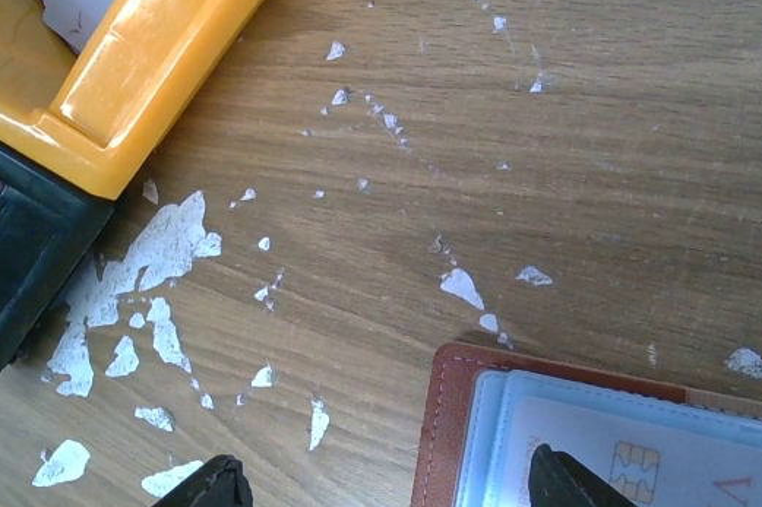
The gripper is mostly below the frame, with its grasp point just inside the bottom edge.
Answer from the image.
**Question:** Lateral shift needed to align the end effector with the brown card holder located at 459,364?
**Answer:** Right: 1.7 cm.

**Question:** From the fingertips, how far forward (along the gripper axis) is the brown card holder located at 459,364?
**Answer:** 4.8 cm.

